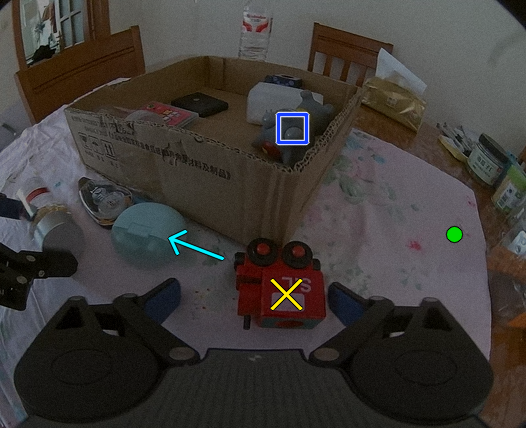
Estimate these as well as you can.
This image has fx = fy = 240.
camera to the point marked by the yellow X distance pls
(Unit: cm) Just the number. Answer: 12.6
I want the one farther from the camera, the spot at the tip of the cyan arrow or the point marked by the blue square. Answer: point marked by the blue square
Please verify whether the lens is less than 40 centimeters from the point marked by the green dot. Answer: yes
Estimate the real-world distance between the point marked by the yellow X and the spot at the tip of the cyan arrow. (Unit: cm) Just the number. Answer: 8.2
